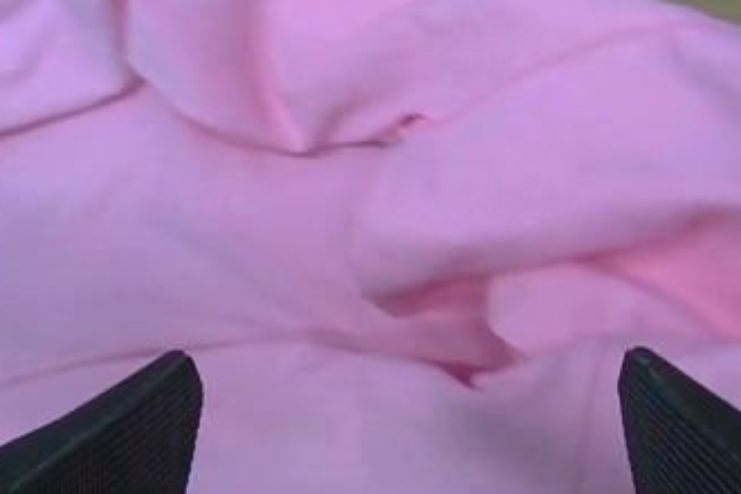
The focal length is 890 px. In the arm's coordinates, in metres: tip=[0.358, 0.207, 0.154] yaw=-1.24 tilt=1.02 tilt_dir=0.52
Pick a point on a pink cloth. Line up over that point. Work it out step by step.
Pink cloth: at (405, 205)
Spot straight below the gripper: (529, 364)
Error right in the image: about -0.030 m
Error up in the image: about 0.044 m
Image right, in the arm's axes = (cos(yaw), sin(yaw)) = (cos(-1.24), sin(-1.24)) = (0.325, -0.946)
Image up, in the arm's axes = (-sin(yaw), cos(yaw)) = (0.946, 0.325)
Move = error right * image right + error up * image up = -0.030 * (0.325, -0.946) + 0.044 * (0.946, 0.325) = (0.032, 0.043) m
Target = tip + move = (0.358, 0.207) + (0.032, 0.043) = (0.390, 0.250) m
Distance to move = sqrt(0.032^2 + 0.043^2) = 0.054 m
Lined up before moving (within 0.02 m)? 0.054 >= 0.02, so no
